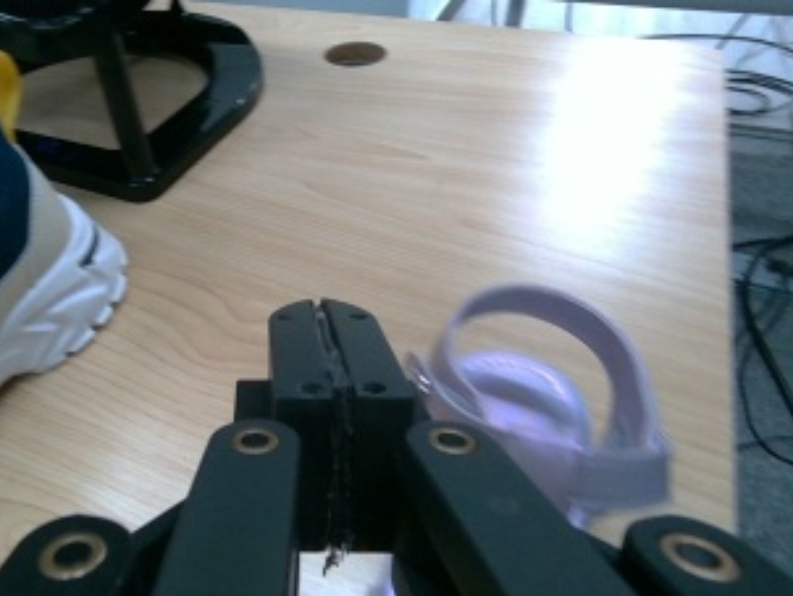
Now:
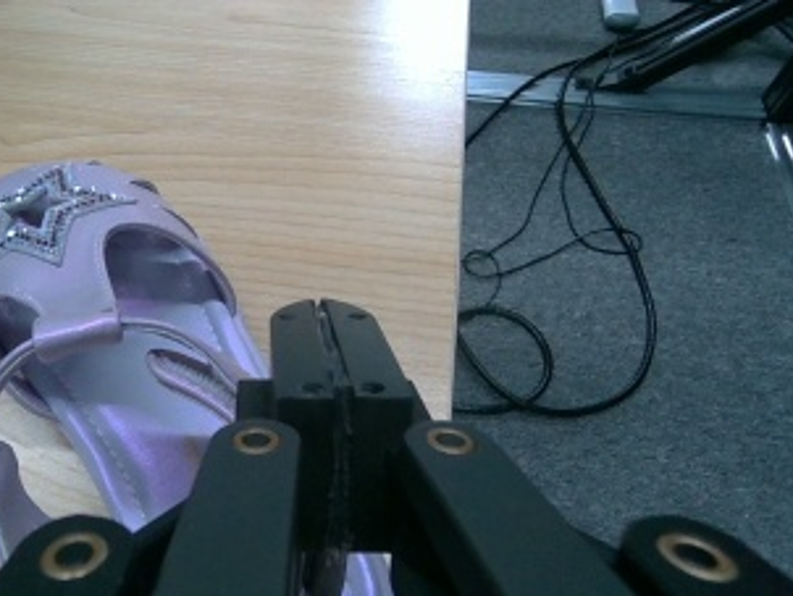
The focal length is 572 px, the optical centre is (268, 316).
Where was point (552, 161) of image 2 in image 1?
[732, 346]
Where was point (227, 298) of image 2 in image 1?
hidden
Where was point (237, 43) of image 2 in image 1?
[470, 252]
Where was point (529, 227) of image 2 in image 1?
hidden
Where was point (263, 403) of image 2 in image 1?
on the gripper
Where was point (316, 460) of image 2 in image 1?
on the gripper
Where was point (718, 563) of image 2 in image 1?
on the gripper
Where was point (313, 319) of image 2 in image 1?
on the gripper
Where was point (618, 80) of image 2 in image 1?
out of view
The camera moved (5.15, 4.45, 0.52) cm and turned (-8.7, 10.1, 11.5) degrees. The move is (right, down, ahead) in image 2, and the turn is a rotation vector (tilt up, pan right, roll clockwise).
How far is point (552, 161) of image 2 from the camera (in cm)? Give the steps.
Same point in image 1: (732, 346)
Lens distortion: small
Without the rotation = (732, 346) rotated by (8.7, -10.1, -11.5) degrees = (579, 186)
Parallax in x = 579 − 552 = 27 px
Pixels from centre = 579 − 268 = 311 px
Depth = (focal length × move right − pixels from centre × move ahead) / parallax = (572 × 5.15 − 311 × 0.52) / 27 = (2945.8 − 161.72) / 27 = 2784.08 / 27 = 103.1 cm
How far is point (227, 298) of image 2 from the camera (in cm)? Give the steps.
Same point in image 1: hidden, so can't triangulate
Estimated depth ≈ 17.1 cm
